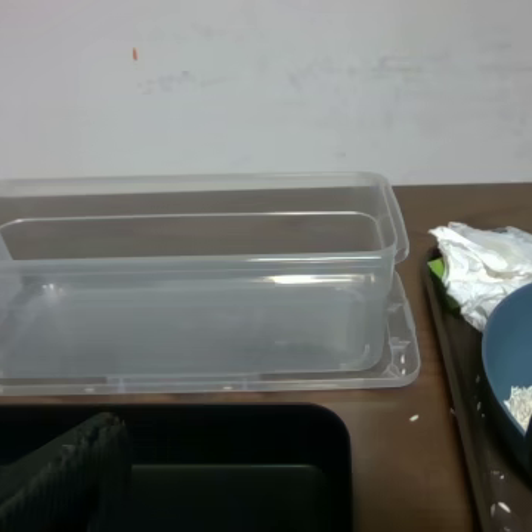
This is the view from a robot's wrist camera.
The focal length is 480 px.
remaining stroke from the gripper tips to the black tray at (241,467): 4.8 inches
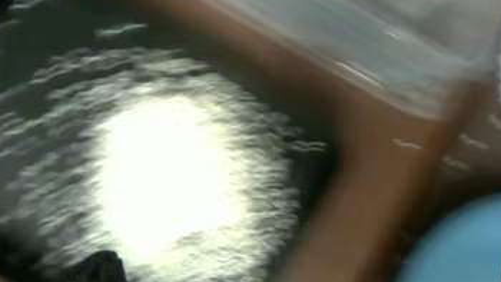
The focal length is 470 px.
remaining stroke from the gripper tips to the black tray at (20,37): 9.4 inches
